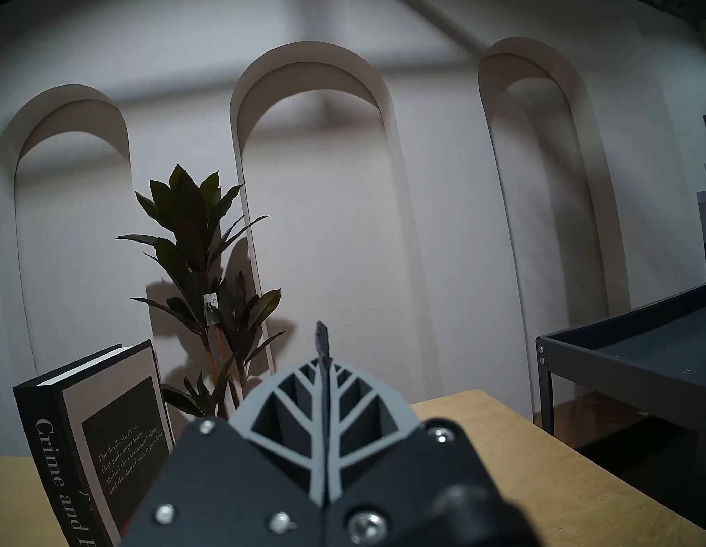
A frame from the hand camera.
Say the depth of point (372, 143). A rough figure will do. Tell me briefly. Maybe 1.8 metres.
I'd like the distance from the camera to point (346, 110). A rough figure will do. Tell me briefly. Its depth is about 1.8 metres.
Estimate depth: point (204, 251). A rough figure will do. Tell me briefly. Point (204, 251) sits about 1.3 metres away.
I'd like the distance from the camera to point (430, 321). A rough figure will do. Tell me briefly. It's roughly 1.6 metres from the lens.
Which is the closer of the two, point (289, 185) or point (97, 506)? Tell me briefly. I'd say point (97, 506).
What's the range from the camera to point (338, 184)? A rough figure will do. Tell me briefly. Estimated at 1.8 metres.
